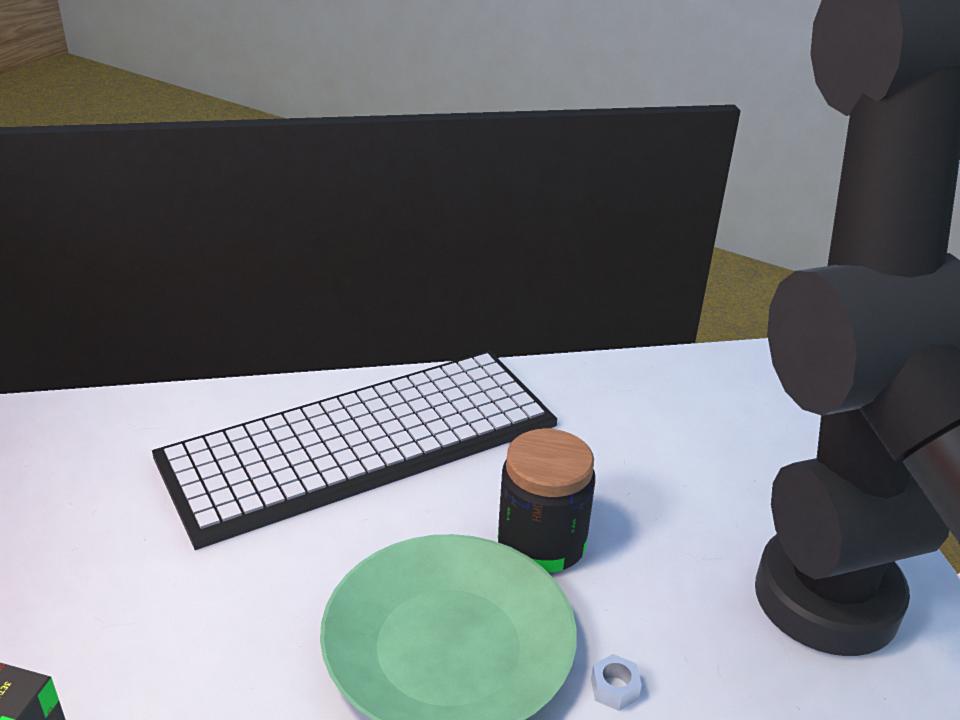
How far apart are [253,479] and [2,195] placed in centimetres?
49.1

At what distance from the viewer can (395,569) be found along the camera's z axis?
789mm

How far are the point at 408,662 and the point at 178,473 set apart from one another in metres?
0.283

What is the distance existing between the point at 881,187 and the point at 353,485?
1.645ft

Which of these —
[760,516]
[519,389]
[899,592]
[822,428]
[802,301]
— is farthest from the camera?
[519,389]

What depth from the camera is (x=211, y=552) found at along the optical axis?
2.684ft

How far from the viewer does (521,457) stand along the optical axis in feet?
2.554

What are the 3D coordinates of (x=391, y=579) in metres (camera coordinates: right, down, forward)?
(-0.070, 0.174, 0.785)

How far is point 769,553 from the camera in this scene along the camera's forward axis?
79.3cm

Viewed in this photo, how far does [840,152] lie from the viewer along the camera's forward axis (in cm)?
281.0

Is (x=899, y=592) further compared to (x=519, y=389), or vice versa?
(x=519, y=389)

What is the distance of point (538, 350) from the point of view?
1351mm

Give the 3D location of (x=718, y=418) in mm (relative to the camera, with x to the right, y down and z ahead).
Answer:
(239, 59, 991)

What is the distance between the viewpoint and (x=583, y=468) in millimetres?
770

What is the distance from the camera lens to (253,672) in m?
0.723

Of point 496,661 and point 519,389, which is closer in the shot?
point 496,661

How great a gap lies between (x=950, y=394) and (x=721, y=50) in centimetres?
252.2
